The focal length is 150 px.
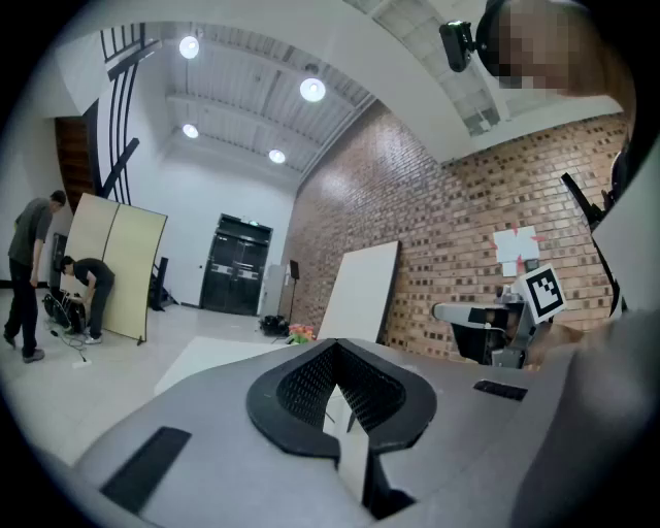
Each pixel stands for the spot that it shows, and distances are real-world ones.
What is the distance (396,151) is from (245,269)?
5.418 metres

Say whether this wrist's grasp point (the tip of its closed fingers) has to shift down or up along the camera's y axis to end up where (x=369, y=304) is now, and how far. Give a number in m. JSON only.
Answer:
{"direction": "down", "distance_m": 0.341}

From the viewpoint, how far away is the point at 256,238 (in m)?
5.338

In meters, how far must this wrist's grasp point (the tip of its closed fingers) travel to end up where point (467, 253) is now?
1.309

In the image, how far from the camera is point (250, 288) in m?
5.062

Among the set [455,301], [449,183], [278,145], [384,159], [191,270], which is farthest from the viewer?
[278,145]

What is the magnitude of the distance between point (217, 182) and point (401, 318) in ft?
22.049

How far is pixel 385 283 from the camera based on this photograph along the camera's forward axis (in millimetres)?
1389

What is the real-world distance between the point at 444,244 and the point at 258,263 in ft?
18.239

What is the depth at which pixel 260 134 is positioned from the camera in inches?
166.61

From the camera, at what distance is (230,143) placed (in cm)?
448.1

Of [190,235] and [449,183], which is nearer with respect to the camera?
[449,183]

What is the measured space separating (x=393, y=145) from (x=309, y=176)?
401.8 centimetres

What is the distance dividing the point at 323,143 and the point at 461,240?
18.261 feet

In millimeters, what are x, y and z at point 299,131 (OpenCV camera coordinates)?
(-1123, -4381, 4217)

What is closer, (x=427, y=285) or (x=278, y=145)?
(x=427, y=285)

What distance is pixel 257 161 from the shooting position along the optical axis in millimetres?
5127

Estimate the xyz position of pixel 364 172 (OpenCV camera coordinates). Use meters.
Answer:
(0.513, -1.494, 2.339)

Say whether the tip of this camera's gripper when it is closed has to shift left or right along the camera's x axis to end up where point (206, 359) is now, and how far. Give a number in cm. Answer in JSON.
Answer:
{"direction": "left", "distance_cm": 60.9}

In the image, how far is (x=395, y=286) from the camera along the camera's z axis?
4.796 feet

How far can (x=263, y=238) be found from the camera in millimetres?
5486

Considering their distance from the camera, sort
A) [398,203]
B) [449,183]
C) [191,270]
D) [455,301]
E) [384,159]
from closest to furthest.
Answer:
[455,301] → [449,183] → [398,203] → [384,159] → [191,270]

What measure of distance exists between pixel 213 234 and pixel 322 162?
4.278m

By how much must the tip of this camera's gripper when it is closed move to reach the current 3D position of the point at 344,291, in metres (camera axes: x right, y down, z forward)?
(0.130, 0.284, 1.722)

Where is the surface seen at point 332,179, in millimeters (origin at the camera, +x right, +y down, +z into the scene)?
(-19, -1935, 3372)

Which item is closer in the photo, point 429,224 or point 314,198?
point 429,224

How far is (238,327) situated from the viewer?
341.1 centimetres
